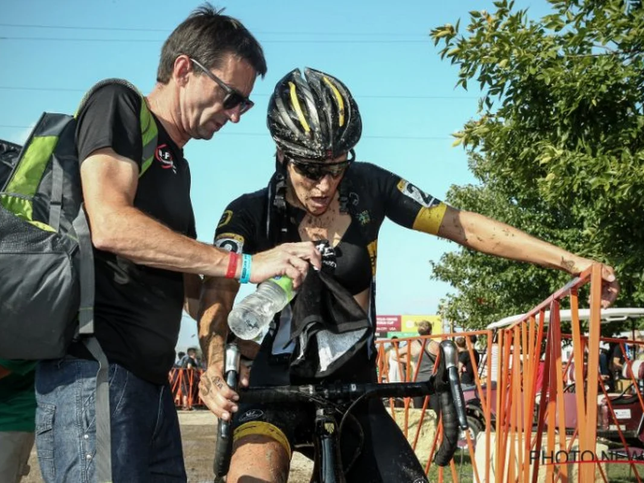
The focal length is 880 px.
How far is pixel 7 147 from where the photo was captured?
9.95ft

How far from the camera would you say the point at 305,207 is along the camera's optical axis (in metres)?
3.62

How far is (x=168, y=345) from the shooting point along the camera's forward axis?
2.95m

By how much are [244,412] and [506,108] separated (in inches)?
304

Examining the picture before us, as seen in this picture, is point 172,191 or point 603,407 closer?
point 172,191

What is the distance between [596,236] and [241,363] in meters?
8.51

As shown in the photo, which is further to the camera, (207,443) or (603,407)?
(207,443)

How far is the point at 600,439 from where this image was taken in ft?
41.6

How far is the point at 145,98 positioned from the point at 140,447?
125cm

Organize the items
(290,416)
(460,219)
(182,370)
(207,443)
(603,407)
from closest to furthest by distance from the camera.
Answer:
(290,416)
(460,219)
(603,407)
(207,443)
(182,370)

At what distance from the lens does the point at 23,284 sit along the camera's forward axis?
8.41ft

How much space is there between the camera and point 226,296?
340cm

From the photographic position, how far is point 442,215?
3.83 meters

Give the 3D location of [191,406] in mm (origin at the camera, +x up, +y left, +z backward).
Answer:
(-5512, 4373, -29437)

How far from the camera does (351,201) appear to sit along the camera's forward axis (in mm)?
3702

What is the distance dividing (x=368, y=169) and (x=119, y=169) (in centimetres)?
138

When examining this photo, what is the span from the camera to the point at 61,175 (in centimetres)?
276

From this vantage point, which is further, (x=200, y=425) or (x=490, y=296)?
(x=490, y=296)

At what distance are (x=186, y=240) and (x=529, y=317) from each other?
11.0 feet

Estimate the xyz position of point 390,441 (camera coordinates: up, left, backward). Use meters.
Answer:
(-0.76, -0.26, -3.37)

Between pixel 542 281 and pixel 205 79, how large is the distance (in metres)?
28.0

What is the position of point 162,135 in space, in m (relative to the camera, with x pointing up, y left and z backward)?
(0.37, 0.56, -3.07)

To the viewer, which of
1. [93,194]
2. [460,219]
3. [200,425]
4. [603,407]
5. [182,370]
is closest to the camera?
[93,194]
